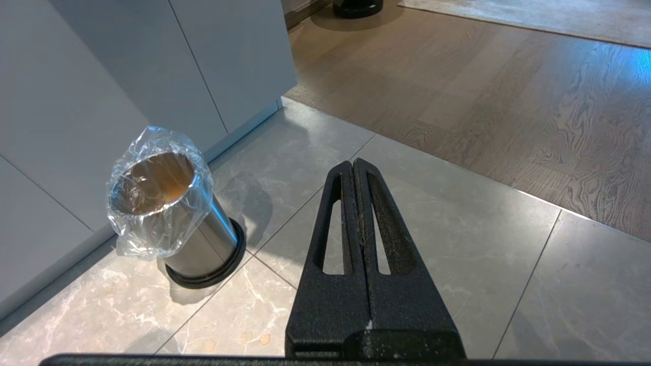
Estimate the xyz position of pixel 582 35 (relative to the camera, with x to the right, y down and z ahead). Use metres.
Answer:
(1.080, -0.644, 1.376)

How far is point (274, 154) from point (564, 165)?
0.903 metres

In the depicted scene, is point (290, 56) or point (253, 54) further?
point (290, 56)

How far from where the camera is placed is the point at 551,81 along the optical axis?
122.0 centimetres

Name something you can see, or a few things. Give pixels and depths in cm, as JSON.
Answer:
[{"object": "trash bin", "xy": [173, 223], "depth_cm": 66.1}]

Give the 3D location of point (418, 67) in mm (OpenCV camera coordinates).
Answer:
(384, -506, 1385)

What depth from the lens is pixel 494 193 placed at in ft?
3.013

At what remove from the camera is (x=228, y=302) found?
803 mm

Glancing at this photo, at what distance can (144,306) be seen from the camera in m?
0.820

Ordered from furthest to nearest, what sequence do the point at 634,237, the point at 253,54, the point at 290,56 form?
the point at 290,56 → the point at 253,54 → the point at 634,237

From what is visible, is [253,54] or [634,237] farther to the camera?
[253,54]

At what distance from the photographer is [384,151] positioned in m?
1.081

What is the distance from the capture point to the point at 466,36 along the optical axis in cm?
150.1

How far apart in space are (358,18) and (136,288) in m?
1.632

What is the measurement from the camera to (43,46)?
64.5 centimetres

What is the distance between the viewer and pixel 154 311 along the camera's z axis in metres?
0.809

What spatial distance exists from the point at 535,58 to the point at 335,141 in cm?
92.6

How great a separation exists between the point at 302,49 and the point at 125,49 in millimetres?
1000
